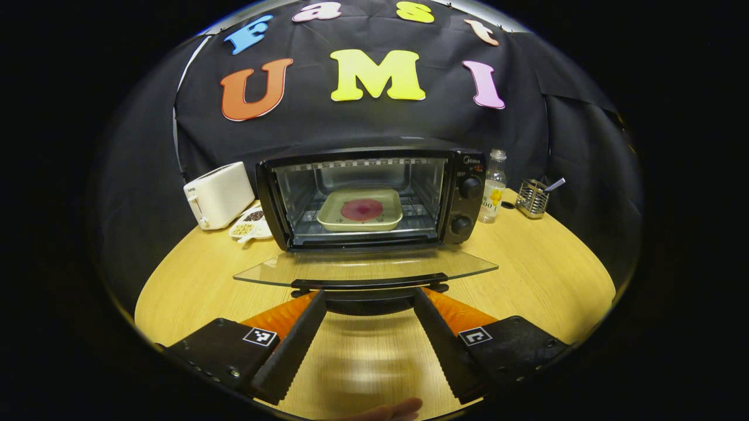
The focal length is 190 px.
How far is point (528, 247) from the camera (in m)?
0.28
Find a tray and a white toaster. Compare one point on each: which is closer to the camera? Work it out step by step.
Tray: pixel (381, 221), depth ~ 29.8 cm
White toaster: pixel (219, 193), depth ~ 36.3 cm
Compare the depths: 29.8 < 36.3
Closer to the camera: tray
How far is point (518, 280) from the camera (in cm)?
21.8
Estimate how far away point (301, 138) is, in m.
0.55
